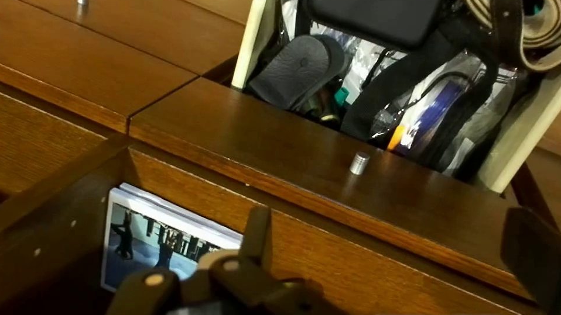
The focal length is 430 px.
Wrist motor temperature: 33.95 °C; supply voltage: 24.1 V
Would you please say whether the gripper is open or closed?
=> The gripper is open.
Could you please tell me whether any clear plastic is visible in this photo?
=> Yes, there is some clear plastic among the items in the upper drawer.
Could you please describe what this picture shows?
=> A dark gripper is seen over brown wooden furniture with a small silver cylinder on its surface, an open drawer of black straps and other items above, and a stack of what look like printed pictures in an open compartment below.
Could you figure out which of the spot at pixel [327, 250] and pixel [268, 298] is farther away? Return JSON.
=> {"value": "spot at pixel [327, 250]"}
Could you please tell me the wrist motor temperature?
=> The wrist motor temperature is 33.95 °C.
